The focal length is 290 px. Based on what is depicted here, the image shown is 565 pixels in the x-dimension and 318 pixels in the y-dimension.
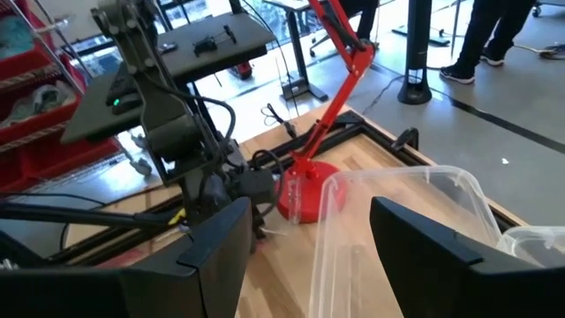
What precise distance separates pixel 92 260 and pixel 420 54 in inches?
84.66

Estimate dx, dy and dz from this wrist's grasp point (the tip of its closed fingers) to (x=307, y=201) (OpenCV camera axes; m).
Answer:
(0.026, 0.062, 0.434)

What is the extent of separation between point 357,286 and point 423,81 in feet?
6.80

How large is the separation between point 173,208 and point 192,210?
32.8 cm

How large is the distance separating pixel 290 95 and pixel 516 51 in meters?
1.93

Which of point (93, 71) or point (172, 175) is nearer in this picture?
point (172, 175)

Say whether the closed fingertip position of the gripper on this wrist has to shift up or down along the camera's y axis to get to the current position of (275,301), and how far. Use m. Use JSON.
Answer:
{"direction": "down", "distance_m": 0.200}

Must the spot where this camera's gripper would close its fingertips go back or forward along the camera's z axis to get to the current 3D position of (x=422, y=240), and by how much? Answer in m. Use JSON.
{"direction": "back", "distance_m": 0.037}

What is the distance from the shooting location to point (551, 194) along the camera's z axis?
1.37m

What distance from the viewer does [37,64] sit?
5.449 ft

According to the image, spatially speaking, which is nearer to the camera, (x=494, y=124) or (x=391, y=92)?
(x=494, y=124)

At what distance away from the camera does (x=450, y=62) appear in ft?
8.08

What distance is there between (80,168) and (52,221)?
6.132 ft

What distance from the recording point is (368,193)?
21.79 inches

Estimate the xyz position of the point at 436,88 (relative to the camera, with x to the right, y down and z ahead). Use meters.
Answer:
(1.170, -0.554, 2.247)

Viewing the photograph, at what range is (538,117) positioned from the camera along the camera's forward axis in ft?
5.78

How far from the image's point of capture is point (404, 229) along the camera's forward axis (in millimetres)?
80

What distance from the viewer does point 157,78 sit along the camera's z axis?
0.37 meters

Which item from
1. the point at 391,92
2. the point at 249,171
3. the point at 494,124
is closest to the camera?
the point at 249,171

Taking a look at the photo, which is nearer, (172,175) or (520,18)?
(172,175)

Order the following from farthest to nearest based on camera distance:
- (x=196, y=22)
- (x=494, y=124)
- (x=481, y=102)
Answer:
1. (x=481, y=102)
2. (x=494, y=124)
3. (x=196, y=22)

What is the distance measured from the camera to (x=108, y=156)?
206.2 centimetres

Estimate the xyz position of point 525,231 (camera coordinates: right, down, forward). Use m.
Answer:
(0.235, 0.072, 0.280)

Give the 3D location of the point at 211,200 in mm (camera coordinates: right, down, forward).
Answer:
(-91, 50, 339)

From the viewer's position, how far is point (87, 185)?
2.00m

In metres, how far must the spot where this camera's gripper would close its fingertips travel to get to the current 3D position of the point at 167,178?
0.30

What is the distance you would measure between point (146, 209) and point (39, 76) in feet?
5.60
